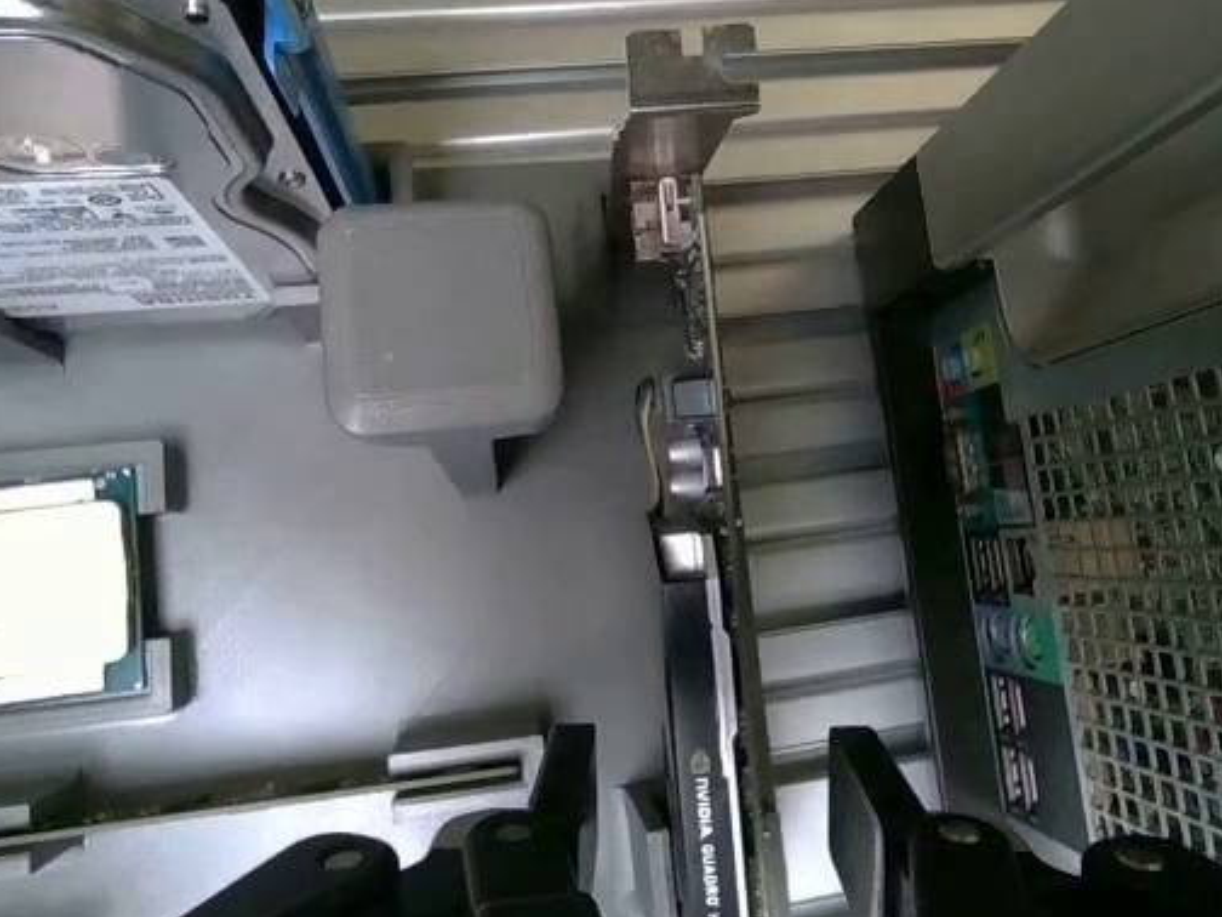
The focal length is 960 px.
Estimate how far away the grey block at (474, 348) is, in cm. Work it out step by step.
True size ~ 2.8 cm
Edges: (323, 348), (561, 348)
Apparent size = 561 - 323 = 238 px
Distance = focal length * true size / apparent size = 960 * 2.8 / 238 = 11.3 cm
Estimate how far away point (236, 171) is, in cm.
15.6
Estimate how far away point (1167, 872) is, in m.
0.091
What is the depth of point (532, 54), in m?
0.278
